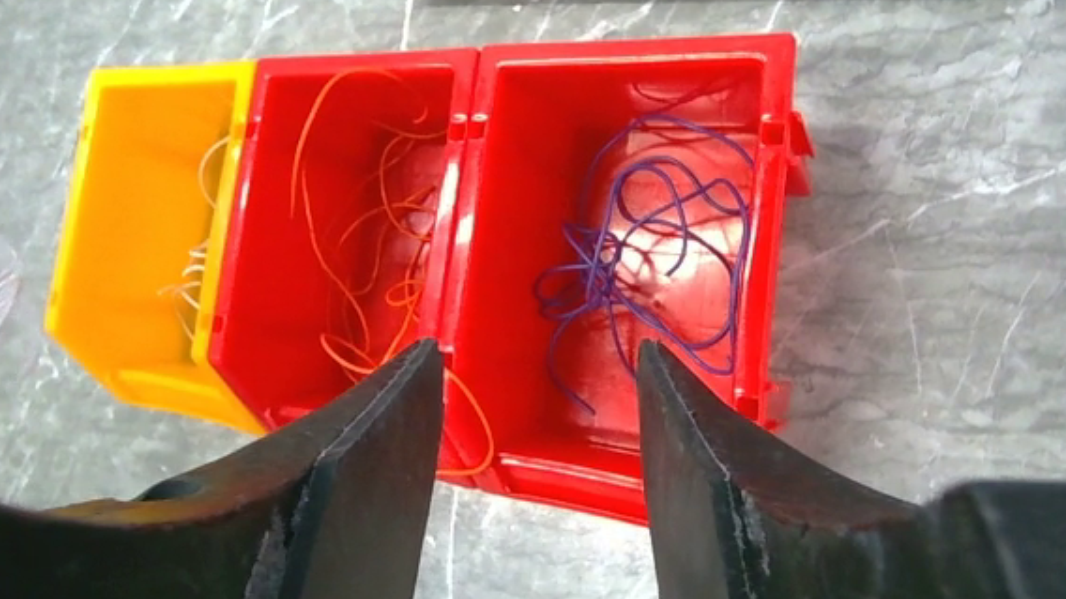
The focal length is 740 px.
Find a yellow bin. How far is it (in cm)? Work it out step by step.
Location: (134, 273)
Edges: (148, 68), (155, 406)
Size in the image = √((155 - 148)² + (406 - 68)²) = 338 px
Physical size ≈ 17.9 cm
Depth = focal length × physical size / size in the image = 740 × 17.9 / 338 = 39.2 cm
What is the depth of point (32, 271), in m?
0.519
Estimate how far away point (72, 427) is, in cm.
48.0
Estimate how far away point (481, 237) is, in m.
0.282
